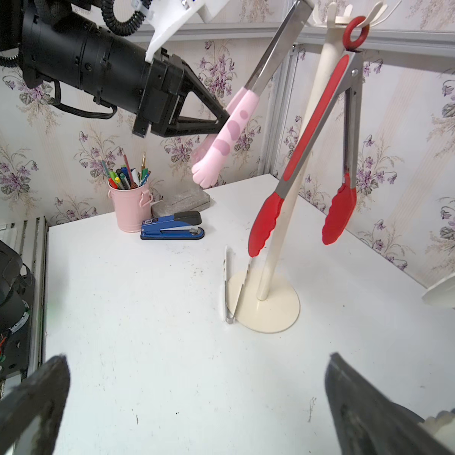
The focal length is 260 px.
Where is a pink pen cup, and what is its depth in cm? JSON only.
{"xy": [132, 201], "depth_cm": 59.7}
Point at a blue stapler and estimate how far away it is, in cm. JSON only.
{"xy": [178, 226], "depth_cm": 61.8}
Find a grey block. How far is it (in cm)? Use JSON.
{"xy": [193, 200], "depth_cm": 70.7}
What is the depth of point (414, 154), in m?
0.53
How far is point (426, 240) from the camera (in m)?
0.54
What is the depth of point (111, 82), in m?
0.24
